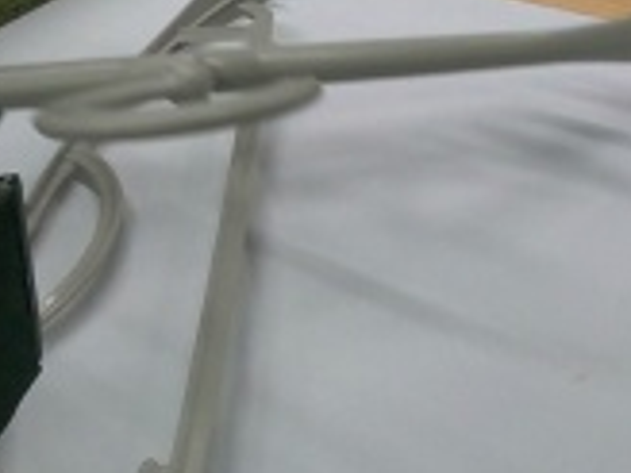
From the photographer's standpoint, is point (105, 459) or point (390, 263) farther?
point (390, 263)

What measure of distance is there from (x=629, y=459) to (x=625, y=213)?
10.9cm

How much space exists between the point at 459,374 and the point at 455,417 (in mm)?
16

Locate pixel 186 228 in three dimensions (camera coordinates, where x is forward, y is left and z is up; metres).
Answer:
(0.352, 0.053, 0.004)

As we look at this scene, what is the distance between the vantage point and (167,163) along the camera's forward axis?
15.31 inches

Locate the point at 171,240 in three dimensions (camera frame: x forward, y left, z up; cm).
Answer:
(34.8, 5.8, -0.1)

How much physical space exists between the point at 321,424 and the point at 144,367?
0.227ft

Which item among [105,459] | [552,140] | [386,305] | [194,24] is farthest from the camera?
[194,24]

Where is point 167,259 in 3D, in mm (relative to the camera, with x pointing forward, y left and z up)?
(341, 59, -8)

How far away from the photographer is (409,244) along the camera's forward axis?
32.7cm

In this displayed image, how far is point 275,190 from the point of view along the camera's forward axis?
0.364 meters

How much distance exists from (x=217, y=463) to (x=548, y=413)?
0.104 m

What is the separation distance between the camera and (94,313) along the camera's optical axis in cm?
32.4

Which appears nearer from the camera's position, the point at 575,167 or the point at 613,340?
the point at 613,340

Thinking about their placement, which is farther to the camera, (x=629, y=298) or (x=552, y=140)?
(x=552, y=140)

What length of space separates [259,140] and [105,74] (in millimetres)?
130

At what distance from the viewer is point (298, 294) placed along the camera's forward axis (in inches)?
12.46

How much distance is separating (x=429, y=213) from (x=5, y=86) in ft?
0.550

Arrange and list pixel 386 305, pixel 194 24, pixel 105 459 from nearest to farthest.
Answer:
1. pixel 105 459
2. pixel 386 305
3. pixel 194 24

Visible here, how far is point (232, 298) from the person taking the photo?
309 millimetres

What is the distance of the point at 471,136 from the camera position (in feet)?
1.219

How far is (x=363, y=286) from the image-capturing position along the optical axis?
31.5 cm

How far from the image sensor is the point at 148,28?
0.490 meters
